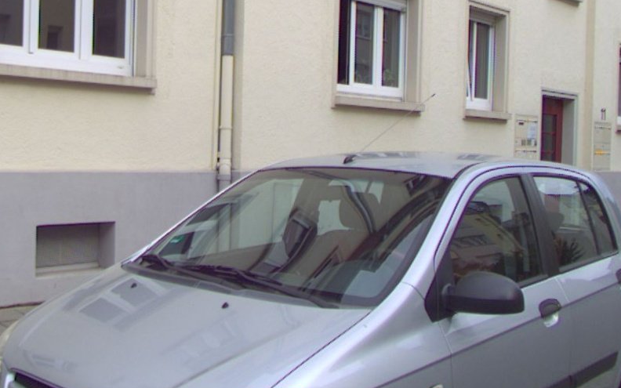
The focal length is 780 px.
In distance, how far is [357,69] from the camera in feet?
37.9

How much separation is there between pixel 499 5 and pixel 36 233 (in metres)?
8.03

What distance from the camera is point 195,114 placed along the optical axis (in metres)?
7.53

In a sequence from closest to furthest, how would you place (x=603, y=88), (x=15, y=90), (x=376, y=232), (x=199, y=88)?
(x=376, y=232) → (x=15, y=90) → (x=199, y=88) → (x=603, y=88)

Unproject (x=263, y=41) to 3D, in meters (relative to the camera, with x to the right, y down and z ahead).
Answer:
(-0.48, -1.50, 7.96)

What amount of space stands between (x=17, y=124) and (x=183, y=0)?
86.0 inches

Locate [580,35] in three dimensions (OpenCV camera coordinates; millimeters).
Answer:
(4463, -2614, 14418)

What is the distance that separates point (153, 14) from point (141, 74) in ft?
1.79

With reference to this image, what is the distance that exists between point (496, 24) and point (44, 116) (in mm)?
7935

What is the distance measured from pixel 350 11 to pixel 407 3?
3.73ft

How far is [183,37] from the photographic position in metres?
7.37

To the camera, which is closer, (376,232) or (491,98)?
(376,232)

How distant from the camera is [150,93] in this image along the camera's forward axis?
7101mm

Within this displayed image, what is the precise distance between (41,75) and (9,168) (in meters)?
0.80

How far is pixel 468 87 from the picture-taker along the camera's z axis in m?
11.2

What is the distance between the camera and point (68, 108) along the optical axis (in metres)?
6.37

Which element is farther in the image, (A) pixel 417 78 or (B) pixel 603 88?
(B) pixel 603 88

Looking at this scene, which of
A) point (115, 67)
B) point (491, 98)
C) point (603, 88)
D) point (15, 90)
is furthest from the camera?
point (603, 88)

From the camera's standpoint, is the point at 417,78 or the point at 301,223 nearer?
the point at 301,223

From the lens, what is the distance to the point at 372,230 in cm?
444

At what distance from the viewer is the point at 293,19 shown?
830cm

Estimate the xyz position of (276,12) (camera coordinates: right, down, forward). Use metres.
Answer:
(-0.35, -1.81, 8.08)

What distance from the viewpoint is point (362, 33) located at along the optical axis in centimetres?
1152
